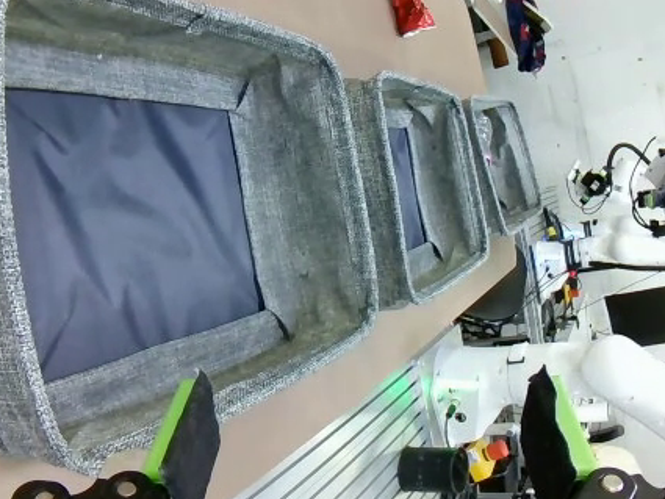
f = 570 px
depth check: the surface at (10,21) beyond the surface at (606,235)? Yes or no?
No
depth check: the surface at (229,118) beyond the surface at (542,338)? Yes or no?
No
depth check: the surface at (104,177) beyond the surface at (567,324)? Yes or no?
No
